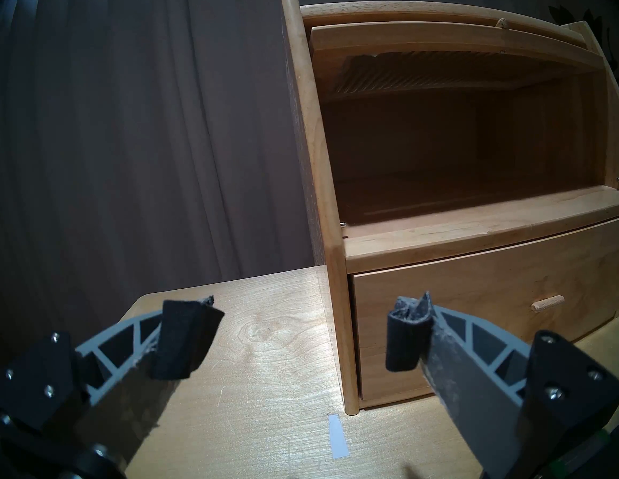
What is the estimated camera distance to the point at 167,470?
201 mm

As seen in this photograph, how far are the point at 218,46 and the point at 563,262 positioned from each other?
116.8cm

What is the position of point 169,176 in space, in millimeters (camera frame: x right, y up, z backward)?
(-564, 252, -995)

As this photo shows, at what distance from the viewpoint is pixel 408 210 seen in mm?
270

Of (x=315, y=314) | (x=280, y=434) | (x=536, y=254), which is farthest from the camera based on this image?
(x=315, y=314)

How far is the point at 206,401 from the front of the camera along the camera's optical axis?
0.921 feet

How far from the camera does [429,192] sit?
32.9cm

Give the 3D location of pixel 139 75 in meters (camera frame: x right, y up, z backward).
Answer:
(-0.662, 0.635, -0.868)

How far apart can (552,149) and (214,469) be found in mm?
600

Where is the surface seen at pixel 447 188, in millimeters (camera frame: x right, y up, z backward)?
(188, 69, -341)

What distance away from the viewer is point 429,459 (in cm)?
18.6

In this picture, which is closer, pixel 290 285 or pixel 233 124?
pixel 290 285

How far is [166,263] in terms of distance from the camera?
3.610 feet

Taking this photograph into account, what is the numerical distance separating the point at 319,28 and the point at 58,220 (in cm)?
142.1

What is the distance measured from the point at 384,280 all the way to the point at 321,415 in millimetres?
162

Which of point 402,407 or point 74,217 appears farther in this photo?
point 74,217

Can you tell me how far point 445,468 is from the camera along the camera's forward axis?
0.175m

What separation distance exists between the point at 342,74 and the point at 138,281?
4.046 ft

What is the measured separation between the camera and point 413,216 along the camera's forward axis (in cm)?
25.2

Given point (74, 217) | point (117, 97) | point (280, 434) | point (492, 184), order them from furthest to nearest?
point (74, 217), point (117, 97), point (492, 184), point (280, 434)

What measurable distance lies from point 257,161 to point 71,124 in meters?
0.820

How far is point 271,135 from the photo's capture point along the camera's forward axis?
99.2cm

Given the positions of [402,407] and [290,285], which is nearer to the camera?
[402,407]
